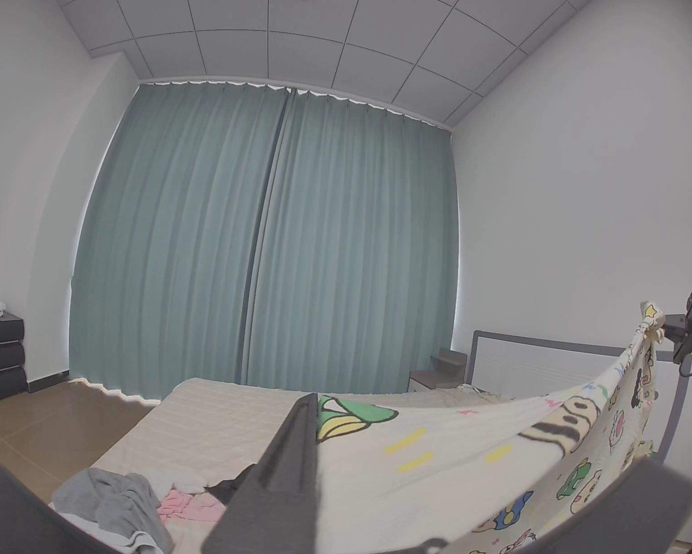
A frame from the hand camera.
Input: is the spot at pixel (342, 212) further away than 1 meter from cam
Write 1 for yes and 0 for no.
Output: 1
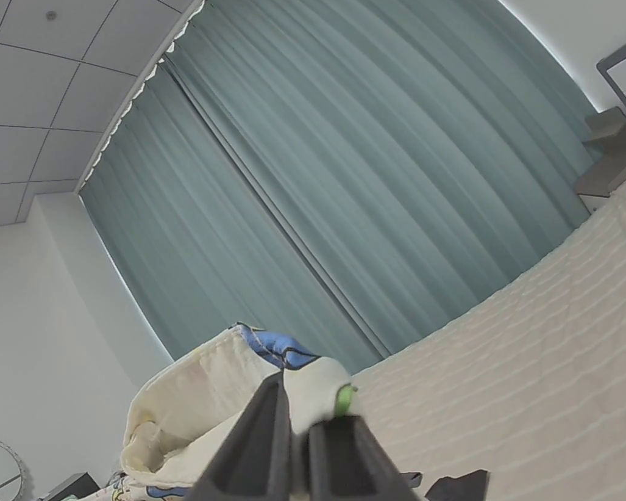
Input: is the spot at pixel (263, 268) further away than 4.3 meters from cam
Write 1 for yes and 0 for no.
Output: 0
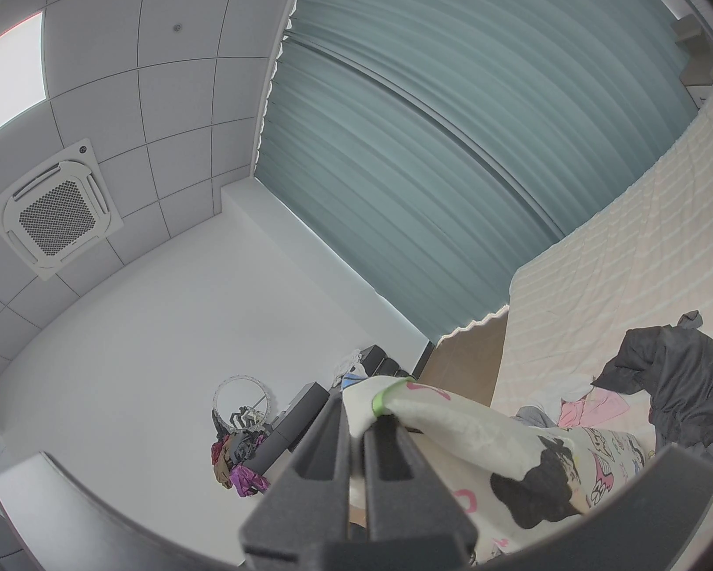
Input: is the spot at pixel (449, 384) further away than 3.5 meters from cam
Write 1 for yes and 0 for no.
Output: 0
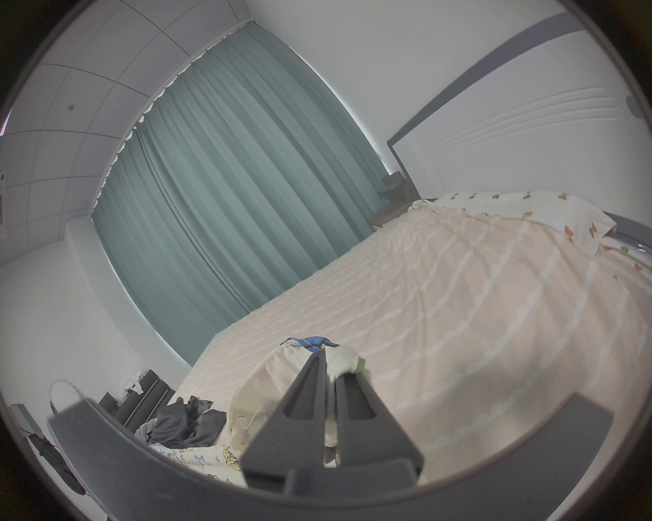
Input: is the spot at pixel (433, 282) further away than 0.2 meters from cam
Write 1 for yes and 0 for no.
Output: 1
